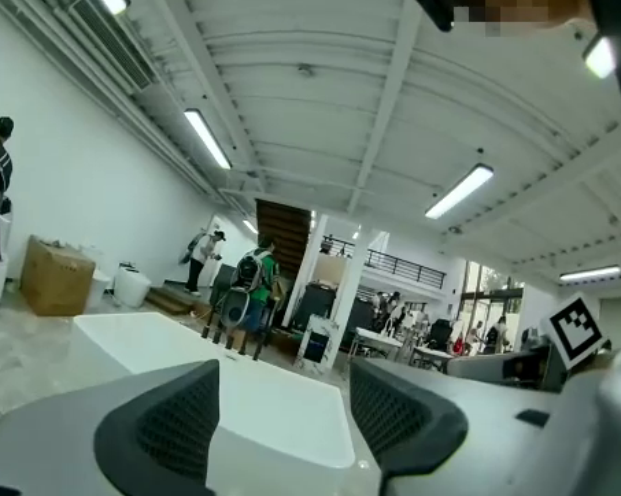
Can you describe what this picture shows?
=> A gripper is held over a white surface in a large, white-walled indoor space with people, a cardboard box, tables and a balcony with a railing in the background.
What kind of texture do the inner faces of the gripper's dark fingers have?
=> A textured, mesh-like grid
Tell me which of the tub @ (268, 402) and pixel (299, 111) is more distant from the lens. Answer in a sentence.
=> It would be pixel (299, 111).
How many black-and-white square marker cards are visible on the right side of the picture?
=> One
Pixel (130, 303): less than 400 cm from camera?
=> yes
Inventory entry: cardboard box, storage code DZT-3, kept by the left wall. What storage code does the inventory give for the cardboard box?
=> The storage code for the cardboard box is DZT-3.
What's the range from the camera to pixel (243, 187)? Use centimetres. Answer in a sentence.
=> The camera is 414 cm from pixel (243, 187).
